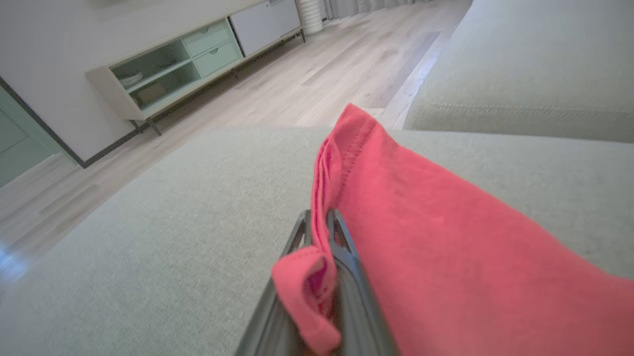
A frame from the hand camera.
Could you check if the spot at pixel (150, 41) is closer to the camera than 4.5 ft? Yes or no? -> no
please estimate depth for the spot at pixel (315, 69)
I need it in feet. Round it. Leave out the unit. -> 6
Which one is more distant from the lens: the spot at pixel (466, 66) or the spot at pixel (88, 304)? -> spot at pixel (466, 66)
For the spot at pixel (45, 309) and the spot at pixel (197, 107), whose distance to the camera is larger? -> spot at pixel (197, 107)
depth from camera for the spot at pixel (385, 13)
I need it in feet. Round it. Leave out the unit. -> 9
